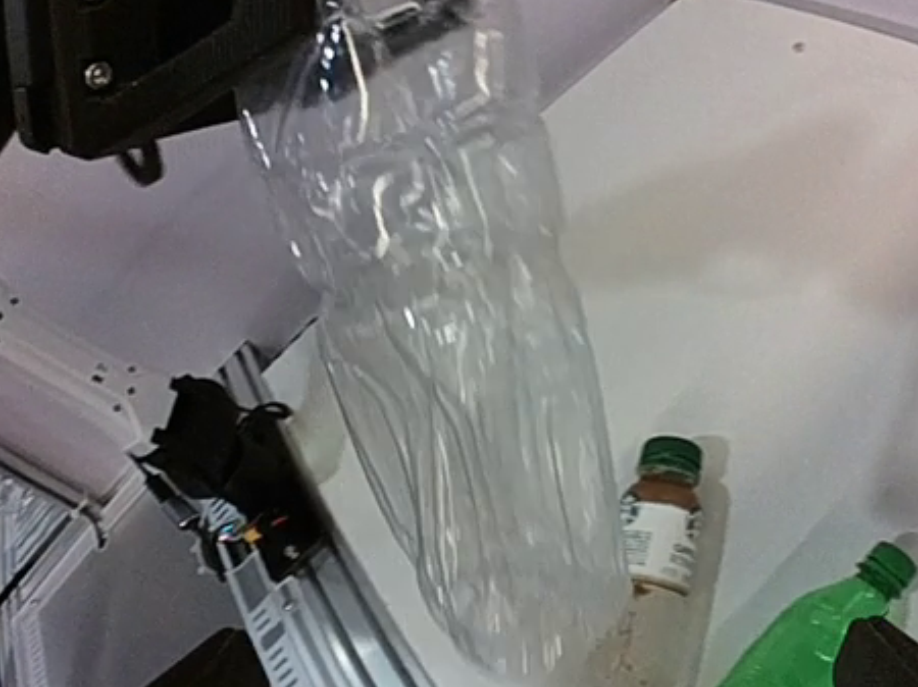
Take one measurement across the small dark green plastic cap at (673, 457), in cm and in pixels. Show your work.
Physical size ≈ 3.9 cm
Edges: (641, 451), (701, 463)
Size in pixels = sqrt((701 - 641)^2 + (463 - 451)^2) = 61 px
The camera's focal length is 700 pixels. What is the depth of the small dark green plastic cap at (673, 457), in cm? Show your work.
Distance from the camera = focal length * physical size / size in pixels = 700 * 3.9 / 61 = 44.8 cm
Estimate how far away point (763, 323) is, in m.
0.493
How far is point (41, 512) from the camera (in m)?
0.797
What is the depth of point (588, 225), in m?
0.630
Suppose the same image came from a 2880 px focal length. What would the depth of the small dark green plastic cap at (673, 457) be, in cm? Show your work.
Distance from the camera = focal length * physical size / size in pixels = 2880 * 3.9 / 61 = 184.1 cm
